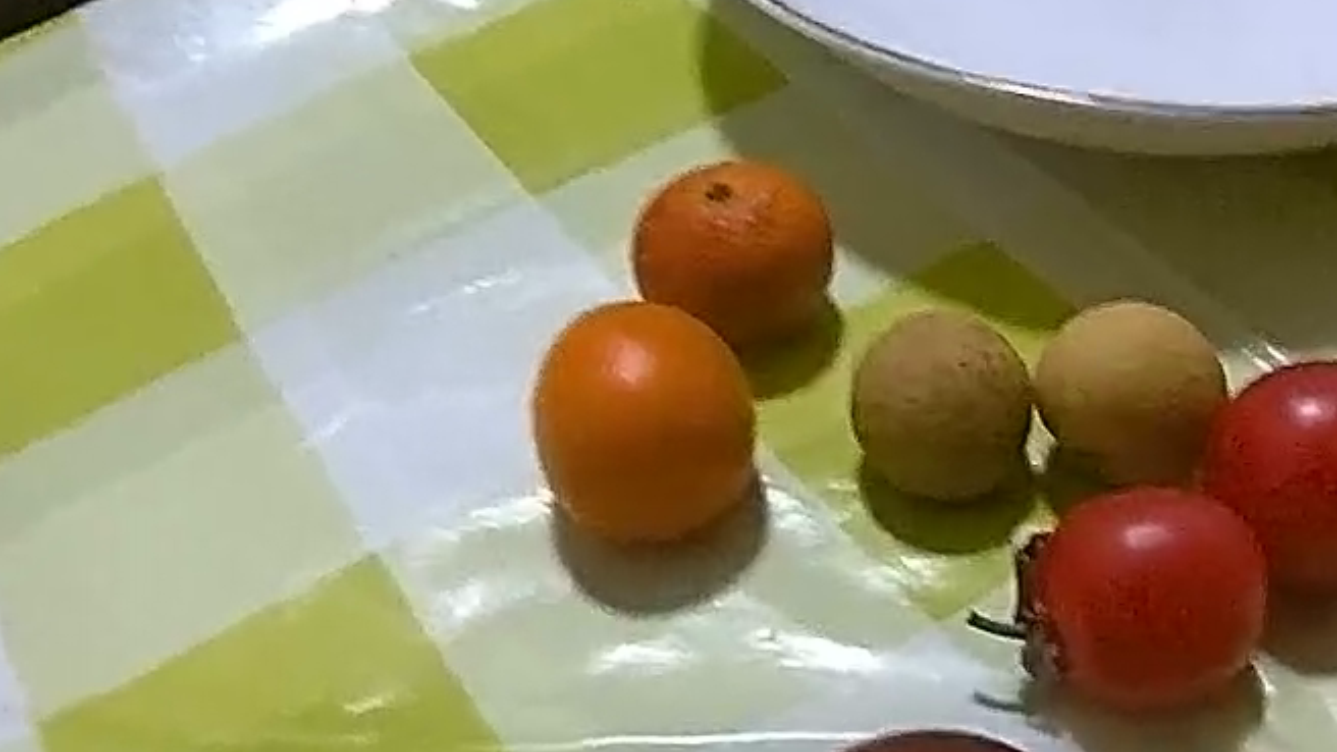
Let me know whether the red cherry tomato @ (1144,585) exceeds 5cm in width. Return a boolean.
False

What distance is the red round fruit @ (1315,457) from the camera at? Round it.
19cm

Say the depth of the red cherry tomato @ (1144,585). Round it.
18cm

